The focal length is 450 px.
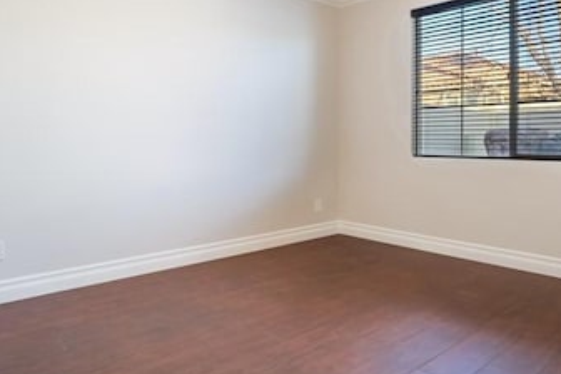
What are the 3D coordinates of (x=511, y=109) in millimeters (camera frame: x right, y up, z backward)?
(1937, 670, -3784)

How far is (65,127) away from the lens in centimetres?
308

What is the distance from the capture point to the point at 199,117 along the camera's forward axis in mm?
3809

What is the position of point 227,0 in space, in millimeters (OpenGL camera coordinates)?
(-484, 1707, -3897)

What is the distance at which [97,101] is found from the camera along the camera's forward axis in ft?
10.5

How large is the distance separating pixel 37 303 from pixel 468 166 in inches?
140

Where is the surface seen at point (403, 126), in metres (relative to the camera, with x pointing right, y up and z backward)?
(1.21, 0.63, -4.46)

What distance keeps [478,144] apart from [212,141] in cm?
237

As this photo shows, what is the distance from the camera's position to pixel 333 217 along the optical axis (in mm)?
5108

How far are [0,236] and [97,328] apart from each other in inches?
37.5

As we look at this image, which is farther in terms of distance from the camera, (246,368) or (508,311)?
(508,311)

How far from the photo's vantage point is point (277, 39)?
4344 mm

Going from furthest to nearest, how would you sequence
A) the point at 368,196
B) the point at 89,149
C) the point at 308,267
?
the point at 368,196 > the point at 308,267 > the point at 89,149

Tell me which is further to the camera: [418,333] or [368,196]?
[368,196]

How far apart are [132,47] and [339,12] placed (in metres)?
2.54

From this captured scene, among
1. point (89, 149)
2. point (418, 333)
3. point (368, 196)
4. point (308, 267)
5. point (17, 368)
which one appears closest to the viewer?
point (17, 368)

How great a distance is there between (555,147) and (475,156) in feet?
2.11

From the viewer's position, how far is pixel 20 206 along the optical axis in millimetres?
2942

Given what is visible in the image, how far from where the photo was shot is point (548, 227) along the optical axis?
3.61m

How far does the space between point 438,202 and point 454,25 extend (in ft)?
5.40

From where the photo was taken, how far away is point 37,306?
2.90 m

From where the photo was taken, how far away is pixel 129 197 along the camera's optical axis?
11.3ft
